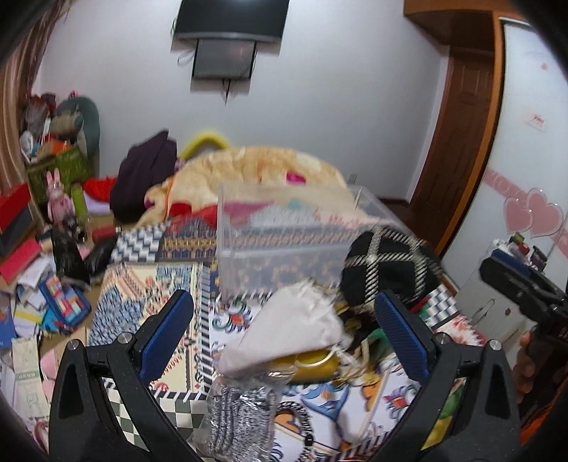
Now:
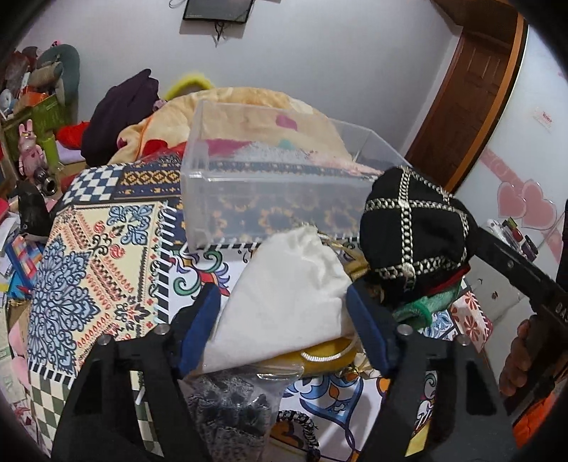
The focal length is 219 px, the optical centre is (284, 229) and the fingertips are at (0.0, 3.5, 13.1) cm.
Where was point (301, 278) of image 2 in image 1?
[298, 315]
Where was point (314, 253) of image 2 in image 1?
[309, 298]
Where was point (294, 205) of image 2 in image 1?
[299, 262]
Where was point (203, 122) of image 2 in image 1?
[223, 190]
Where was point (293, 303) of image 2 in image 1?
[291, 330]
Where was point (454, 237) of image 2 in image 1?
[407, 280]
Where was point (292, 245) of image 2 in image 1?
[294, 294]
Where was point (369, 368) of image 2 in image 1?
[352, 377]
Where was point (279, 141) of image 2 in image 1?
[289, 201]
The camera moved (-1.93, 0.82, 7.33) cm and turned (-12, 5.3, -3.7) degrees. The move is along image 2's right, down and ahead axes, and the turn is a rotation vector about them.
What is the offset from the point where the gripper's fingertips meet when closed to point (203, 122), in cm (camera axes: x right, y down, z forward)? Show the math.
Same point in image 1: (223, 190)
Lens distortion: too large to triangulate
Depth by eye ≈ 22.8 cm
Right of the camera ≈ -9.8 cm
Down from the camera ≈ -12.9 cm
Offset = (right, down, depth) - fingertips = (-9.8, -12.9, 22.8) - (0.0, 3.5, 13.1) = (-9.8, -16.4, 9.7) cm
Between the fingers? no
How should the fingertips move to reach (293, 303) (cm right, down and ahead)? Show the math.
Same point in image 1: (291, 330)
Lens distortion: small
Without the rotation = (291, 330) rotated by (12, -5.3, 3.7) degrees = (266, 278)
Disparity in x = 266 - 293 = -27 px
Pixels from centre = 266 - 284 = -18 px
Depth = (focal length * move right - pixels from centre * move ahead) / disparity = (219 * (-1.93) - (-18) * 7.33) / (-27) = (-422.67 - (-131.94)) / (-27) = -290.73 / (-27) = 10.8 cm
Right of the camera ≈ 0.4 cm
Down from the camera ≈ 3.8 cm
Offset = (right, down, depth) - fingertips = (0.4, 3.8, 10.8) - (0.0, 3.5, 13.1) = (0.4, 0.3, -2.3) cm
Between the fingers? yes
